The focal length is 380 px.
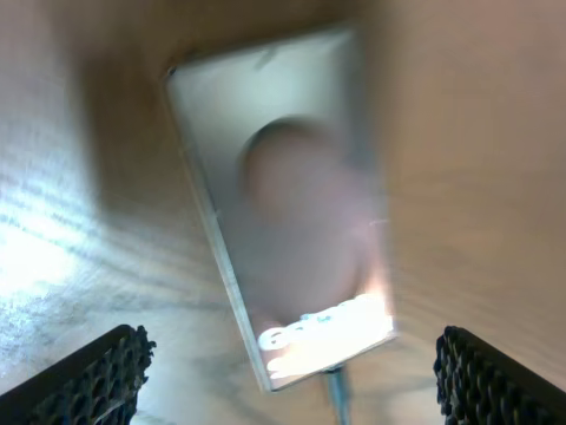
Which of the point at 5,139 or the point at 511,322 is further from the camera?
the point at 511,322

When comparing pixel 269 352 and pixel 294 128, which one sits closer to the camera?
pixel 294 128

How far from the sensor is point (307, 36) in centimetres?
15.5

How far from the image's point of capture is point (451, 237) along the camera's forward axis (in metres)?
0.22

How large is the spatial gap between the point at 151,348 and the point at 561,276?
11.09 inches

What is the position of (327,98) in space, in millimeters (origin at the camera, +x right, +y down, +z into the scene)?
(19, -48, 162)

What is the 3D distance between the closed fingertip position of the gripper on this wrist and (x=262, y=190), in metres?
0.08

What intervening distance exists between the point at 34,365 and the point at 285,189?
5.04 inches

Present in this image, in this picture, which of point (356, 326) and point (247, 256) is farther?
point (356, 326)

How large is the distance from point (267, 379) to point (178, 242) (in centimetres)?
8.5

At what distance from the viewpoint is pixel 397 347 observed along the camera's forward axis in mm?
232

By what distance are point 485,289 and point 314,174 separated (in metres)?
0.15

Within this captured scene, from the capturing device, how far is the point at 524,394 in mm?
63

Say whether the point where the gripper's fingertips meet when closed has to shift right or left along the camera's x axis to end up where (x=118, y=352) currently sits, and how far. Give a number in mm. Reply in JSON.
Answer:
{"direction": "left", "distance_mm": 39}

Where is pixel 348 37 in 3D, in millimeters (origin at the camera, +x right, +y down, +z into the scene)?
(28, -75, 163)

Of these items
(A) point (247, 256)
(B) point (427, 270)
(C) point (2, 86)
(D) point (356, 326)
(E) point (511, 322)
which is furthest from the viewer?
(E) point (511, 322)

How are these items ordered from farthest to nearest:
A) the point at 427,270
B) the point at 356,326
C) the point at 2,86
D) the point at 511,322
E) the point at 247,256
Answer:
1. the point at 511,322
2. the point at 427,270
3. the point at 356,326
4. the point at 247,256
5. the point at 2,86

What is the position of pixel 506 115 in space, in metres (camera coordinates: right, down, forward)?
(0.125, -0.054, 0.210)

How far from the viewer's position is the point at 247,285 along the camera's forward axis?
175mm

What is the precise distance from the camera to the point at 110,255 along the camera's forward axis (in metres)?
0.16

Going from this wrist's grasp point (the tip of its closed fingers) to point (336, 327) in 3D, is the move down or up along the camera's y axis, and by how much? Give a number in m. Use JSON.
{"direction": "down", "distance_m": 0.026}

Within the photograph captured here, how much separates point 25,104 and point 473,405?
16.1 cm

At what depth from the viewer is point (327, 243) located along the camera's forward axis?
0.607ft

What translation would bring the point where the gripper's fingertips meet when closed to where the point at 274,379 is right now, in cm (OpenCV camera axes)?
(-0.6, 5.1, 9.9)

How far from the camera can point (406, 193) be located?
0.20m

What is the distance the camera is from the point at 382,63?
175mm

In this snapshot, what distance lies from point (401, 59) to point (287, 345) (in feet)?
0.49
